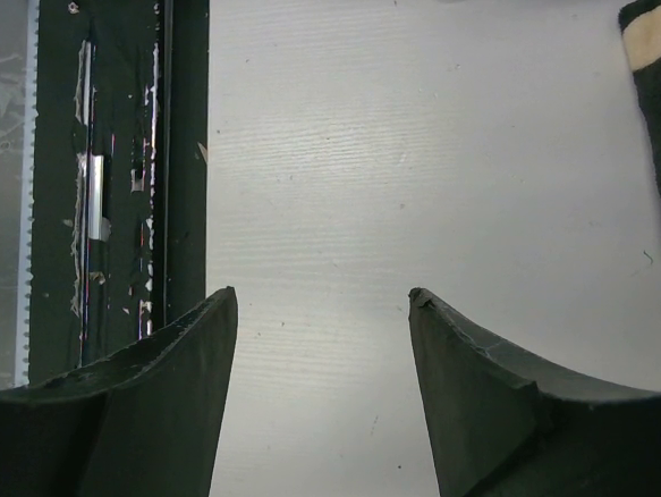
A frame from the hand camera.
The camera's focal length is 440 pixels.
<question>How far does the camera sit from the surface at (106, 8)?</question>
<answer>I'd estimate 0.366 meters.</answer>
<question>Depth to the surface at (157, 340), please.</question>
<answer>I'd say 0.097 meters.</answer>
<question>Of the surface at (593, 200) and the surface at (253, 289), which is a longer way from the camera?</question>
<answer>The surface at (253, 289) is farther.</answer>
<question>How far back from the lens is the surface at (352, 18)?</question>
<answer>0.328 meters or so.</answer>
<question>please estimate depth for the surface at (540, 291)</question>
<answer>That's 0.293 meters.</answer>
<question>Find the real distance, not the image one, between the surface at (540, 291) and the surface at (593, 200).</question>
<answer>About 0.069 meters apart.</answer>
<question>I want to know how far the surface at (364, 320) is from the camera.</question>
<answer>0.316 meters, roughly.</answer>
